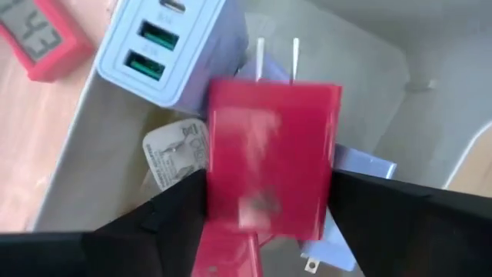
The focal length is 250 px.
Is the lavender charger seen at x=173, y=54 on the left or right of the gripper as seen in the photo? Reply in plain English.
The lavender charger seen at x=173, y=54? left.
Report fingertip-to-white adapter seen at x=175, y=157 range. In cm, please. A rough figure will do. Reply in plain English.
roughly 4 centimeters
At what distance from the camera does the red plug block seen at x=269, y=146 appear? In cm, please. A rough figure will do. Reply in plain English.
Depth: 9 centimeters.
